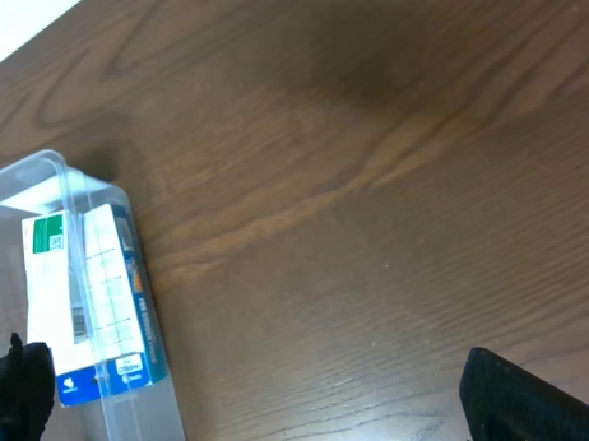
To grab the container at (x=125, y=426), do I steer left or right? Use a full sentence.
Aligning the TCP with the container at (x=125, y=426) requires a shift to the left.
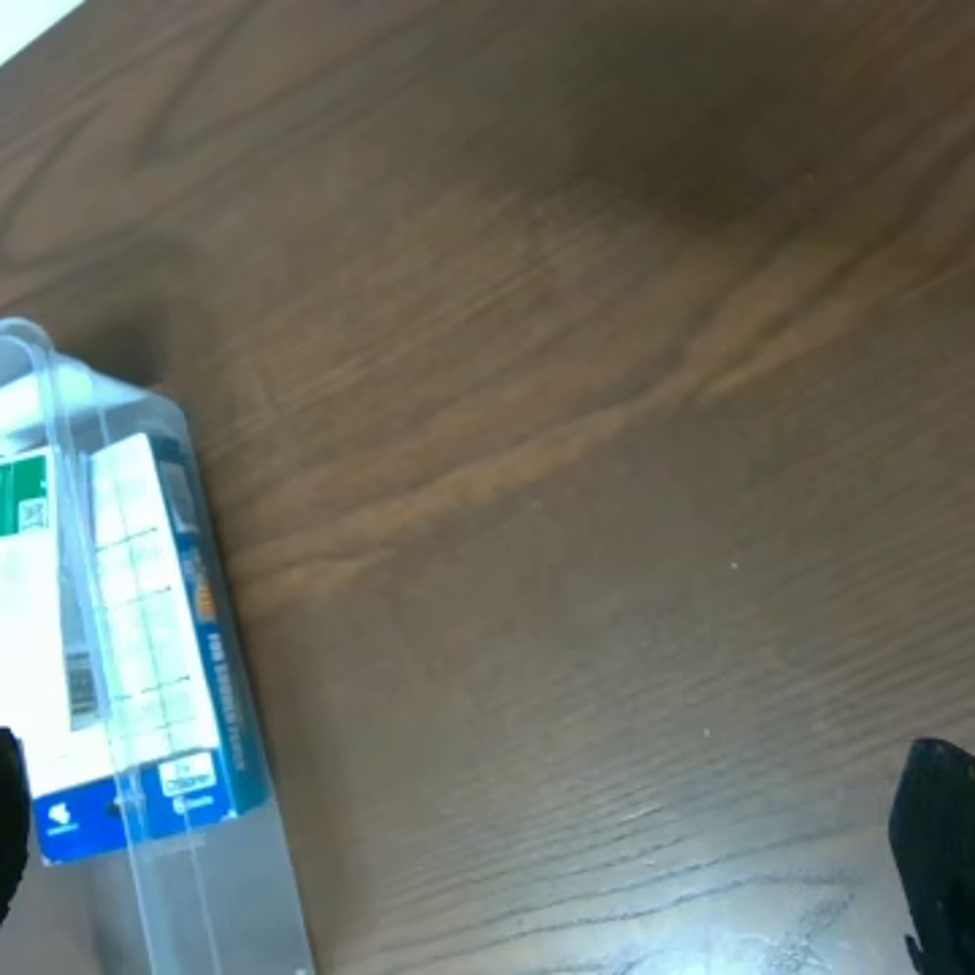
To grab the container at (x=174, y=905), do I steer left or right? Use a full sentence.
Aligning the TCP with the container at (x=174, y=905) requires a shift to the left.
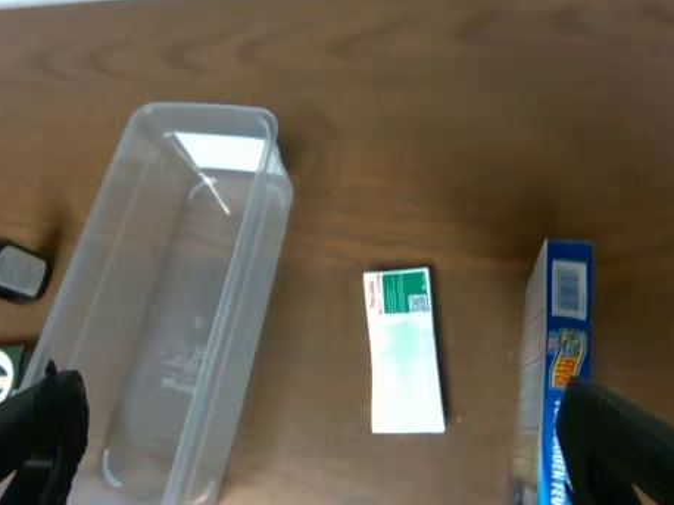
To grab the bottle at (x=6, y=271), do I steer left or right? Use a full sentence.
Aligning the TCP with the bottle at (x=6, y=271) requires a shift to the left.
